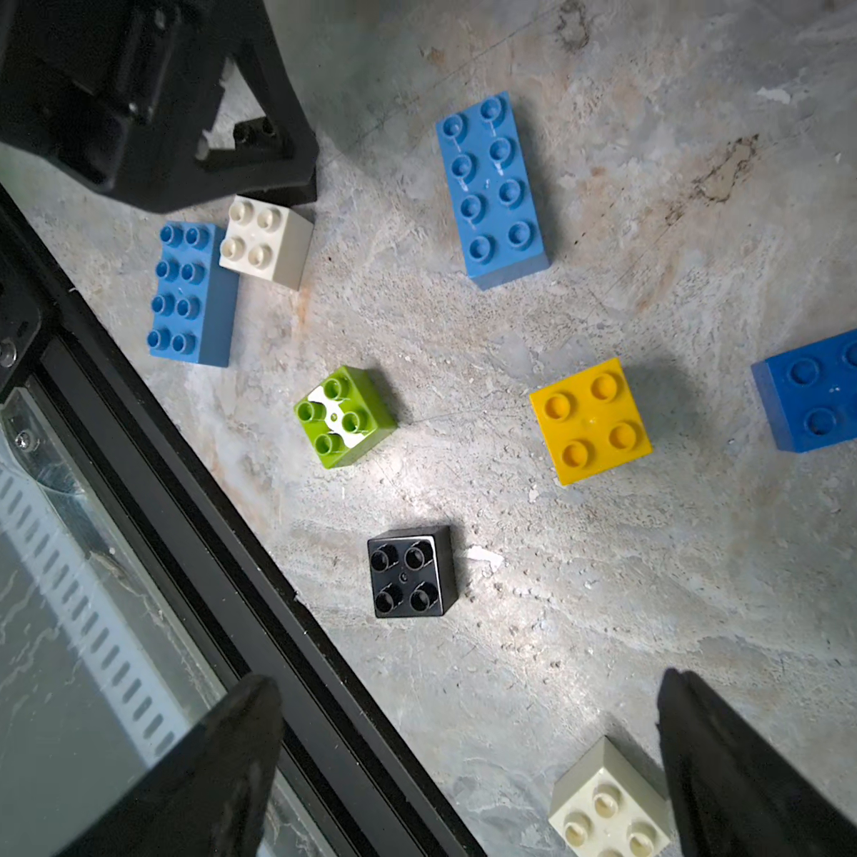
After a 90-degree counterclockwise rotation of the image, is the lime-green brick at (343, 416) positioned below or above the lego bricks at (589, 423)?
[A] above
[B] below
B
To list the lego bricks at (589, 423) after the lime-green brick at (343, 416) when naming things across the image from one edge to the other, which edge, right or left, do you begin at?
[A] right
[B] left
B
